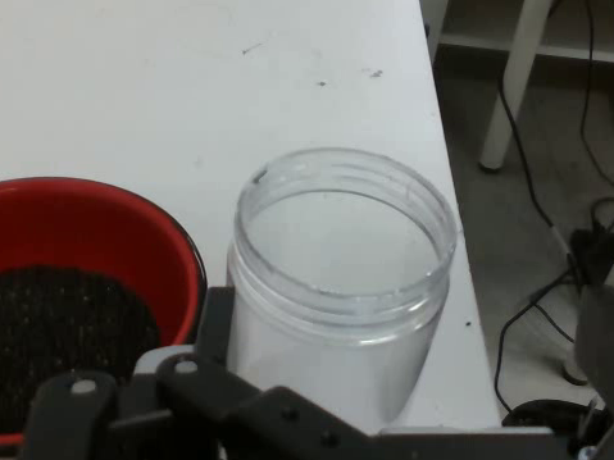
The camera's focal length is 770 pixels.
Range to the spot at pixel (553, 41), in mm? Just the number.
1323
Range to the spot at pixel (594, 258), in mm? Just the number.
1227
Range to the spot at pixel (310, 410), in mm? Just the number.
117
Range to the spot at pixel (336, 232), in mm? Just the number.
239
